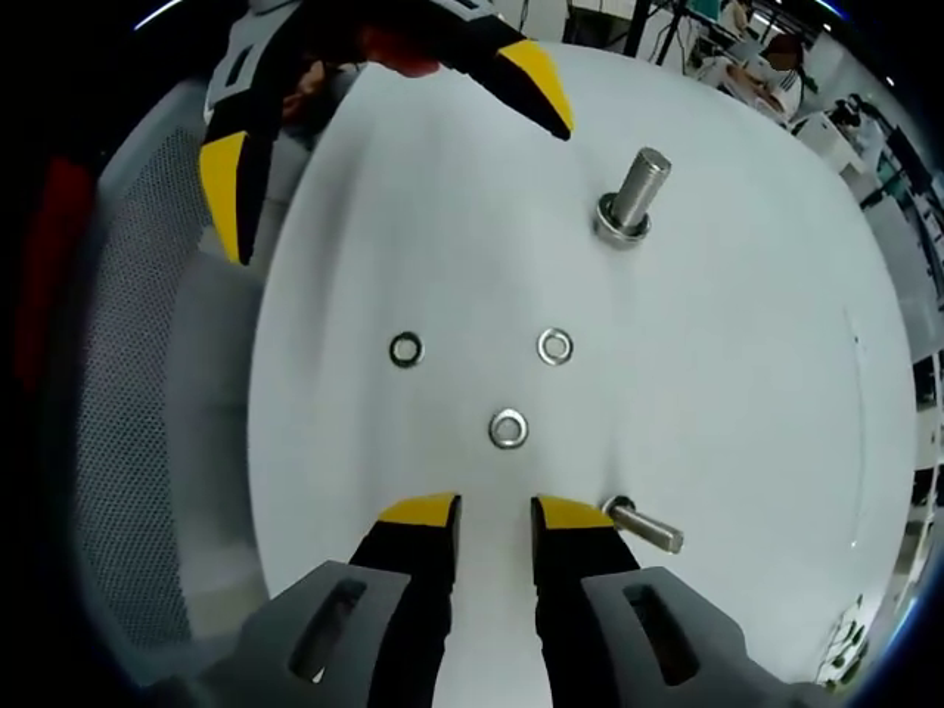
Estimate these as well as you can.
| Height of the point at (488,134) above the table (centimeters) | 0.0 |
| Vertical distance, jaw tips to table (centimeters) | 2.0 |
